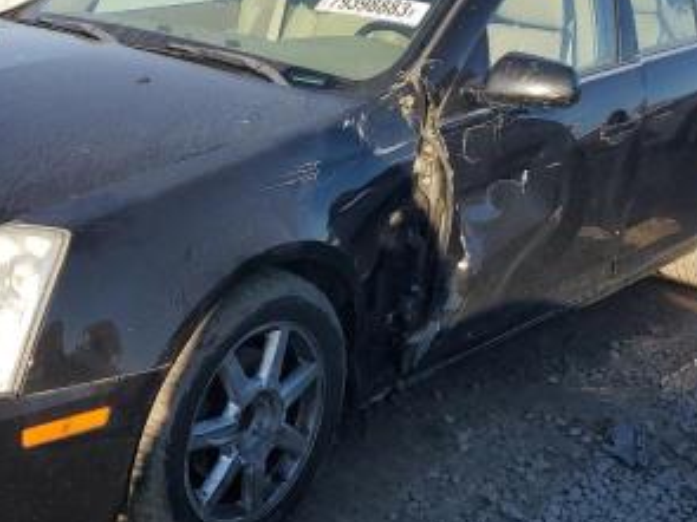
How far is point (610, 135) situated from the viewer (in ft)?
13.7

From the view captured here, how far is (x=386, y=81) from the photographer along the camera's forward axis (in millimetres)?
3436

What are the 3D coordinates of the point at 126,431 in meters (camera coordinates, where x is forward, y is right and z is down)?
(2.64, -0.49, 0.38)

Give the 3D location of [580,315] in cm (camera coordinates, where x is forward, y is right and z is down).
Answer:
(512, 97, 23)

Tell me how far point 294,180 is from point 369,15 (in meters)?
0.92

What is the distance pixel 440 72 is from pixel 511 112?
31cm

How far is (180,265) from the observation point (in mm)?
2679

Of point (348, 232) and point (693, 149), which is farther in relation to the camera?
point (693, 149)

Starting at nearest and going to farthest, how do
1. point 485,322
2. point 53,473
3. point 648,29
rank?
point 53,473 → point 485,322 → point 648,29

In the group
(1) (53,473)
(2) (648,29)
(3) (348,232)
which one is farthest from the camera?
(2) (648,29)

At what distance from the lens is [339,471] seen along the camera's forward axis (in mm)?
3634

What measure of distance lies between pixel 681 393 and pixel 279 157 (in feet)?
7.13

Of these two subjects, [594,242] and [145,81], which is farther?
[594,242]

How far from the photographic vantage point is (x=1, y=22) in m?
3.99

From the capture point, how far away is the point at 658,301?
17.8ft

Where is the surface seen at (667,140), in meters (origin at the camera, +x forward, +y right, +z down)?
(4.55, 1.19, -0.45)

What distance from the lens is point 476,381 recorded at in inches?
171

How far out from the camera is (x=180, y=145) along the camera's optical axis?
2923mm

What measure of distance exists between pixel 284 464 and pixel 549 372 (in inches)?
63.0

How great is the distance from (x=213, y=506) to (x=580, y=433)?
1539 mm

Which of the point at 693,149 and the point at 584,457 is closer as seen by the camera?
the point at 584,457

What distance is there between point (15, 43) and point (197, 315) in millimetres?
1407

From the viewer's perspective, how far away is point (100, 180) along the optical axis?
8.84ft
